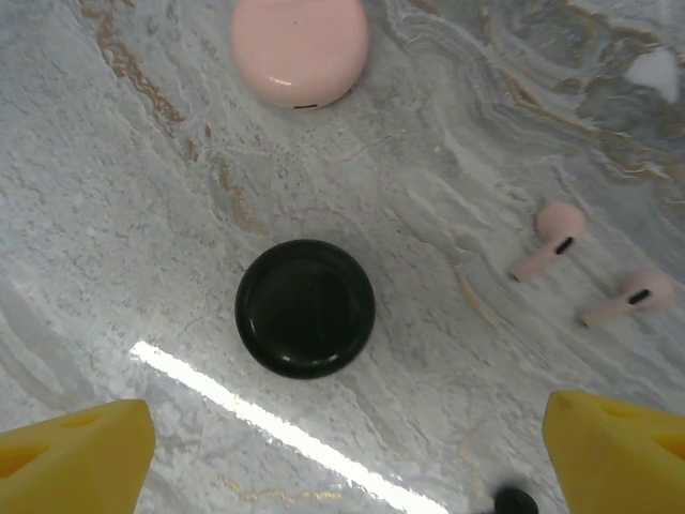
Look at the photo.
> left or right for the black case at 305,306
left
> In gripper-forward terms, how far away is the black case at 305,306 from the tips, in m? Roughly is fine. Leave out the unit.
0.05
